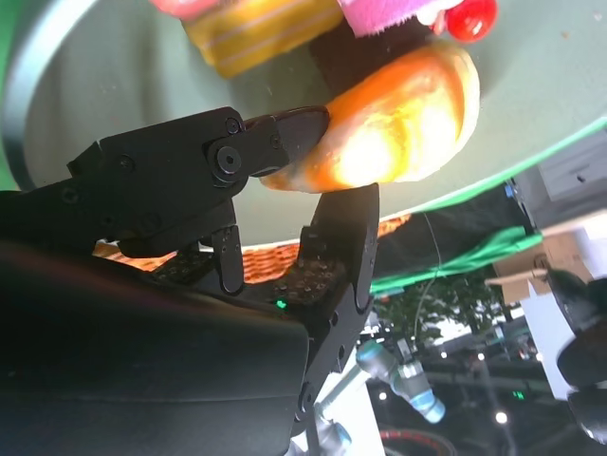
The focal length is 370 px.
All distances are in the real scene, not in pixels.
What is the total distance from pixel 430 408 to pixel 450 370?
4.117 m

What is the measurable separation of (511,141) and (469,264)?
97.3cm

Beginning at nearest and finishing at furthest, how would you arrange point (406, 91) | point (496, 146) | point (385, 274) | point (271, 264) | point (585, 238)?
point (406, 91) < point (496, 146) < point (271, 264) < point (385, 274) < point (585, 238)

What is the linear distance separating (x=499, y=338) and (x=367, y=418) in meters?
3.574

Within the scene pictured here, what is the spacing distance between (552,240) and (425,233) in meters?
1.514

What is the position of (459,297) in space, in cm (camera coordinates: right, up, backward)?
(167.2, -78.6, -407.4)

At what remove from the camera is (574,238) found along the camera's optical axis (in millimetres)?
2103

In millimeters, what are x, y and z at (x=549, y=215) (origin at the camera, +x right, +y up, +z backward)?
(1266, 62, -1919)

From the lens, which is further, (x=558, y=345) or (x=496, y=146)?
(x=558, y=345)

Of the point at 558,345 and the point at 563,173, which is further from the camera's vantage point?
the point at 558,345

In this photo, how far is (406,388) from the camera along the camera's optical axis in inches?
47.72

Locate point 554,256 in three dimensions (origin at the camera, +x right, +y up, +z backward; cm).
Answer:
(139.1, -16.5, -206.8)

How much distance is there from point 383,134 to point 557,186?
2.143 meters

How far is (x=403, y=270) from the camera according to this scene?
96.9 centimetres

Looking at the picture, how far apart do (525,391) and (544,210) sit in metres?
3.902

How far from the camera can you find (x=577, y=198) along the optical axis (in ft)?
5.908

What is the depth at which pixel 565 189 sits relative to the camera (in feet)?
6.013

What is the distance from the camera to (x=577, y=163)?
1.769m

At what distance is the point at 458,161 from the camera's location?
18.8 centimetres

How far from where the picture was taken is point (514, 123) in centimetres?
16.3

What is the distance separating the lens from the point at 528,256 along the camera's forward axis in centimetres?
211.2

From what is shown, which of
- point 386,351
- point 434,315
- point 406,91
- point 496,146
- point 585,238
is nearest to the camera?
point 406,91

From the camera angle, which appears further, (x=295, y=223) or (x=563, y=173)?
(x=563, y=173)
